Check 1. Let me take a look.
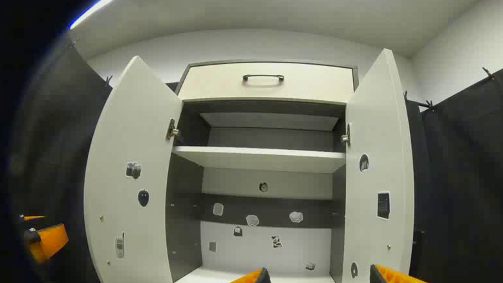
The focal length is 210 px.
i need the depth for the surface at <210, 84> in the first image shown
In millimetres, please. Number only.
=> 643
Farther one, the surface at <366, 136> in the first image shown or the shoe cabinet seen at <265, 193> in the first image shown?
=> shoe cabinet seen at <265, 193> in the first image shown
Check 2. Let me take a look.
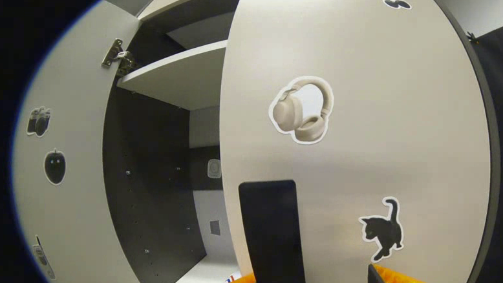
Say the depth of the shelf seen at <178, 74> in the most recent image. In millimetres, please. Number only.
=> 341
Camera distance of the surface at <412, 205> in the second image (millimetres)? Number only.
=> 112
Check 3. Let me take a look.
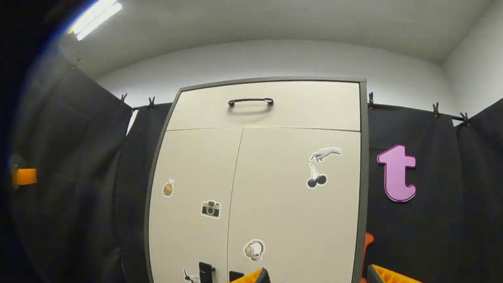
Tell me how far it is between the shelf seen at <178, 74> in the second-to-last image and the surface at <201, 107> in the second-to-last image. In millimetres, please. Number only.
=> 228
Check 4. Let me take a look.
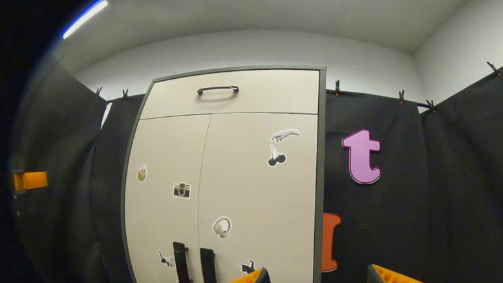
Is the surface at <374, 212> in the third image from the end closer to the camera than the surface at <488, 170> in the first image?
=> Yes.
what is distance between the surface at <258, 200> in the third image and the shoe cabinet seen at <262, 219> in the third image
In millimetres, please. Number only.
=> 42
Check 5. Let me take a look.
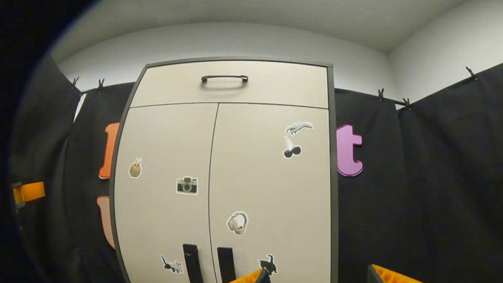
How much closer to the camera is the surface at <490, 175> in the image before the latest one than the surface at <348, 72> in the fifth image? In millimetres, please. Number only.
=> 1218
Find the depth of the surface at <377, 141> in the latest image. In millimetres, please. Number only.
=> 880
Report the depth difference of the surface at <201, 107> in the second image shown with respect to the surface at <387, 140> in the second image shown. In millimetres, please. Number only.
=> 445
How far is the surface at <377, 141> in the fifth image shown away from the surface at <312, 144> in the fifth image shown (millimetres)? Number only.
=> 658
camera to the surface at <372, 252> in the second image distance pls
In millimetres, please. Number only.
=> 115
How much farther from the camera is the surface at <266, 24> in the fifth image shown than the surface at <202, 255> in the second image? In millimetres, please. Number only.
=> 1279
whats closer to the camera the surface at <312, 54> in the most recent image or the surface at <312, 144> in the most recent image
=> surface at <312, 144> in the most recent image
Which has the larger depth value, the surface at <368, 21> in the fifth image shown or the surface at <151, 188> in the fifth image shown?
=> surface at <368, 21> in the fifth image shown
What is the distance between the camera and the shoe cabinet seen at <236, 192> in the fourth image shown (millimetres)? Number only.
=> 418
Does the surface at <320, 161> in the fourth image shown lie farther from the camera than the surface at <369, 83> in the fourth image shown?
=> No.
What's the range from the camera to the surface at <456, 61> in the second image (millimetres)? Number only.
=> 111
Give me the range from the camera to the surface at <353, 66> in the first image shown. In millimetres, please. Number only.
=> 607
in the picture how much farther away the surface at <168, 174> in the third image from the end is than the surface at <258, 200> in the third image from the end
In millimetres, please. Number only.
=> 98
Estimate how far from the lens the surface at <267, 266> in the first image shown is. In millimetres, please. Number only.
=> 605
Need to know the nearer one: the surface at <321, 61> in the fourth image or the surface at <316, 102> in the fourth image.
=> surface at <316, 102> in the fourth image
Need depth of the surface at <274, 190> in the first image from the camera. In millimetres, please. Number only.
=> 699
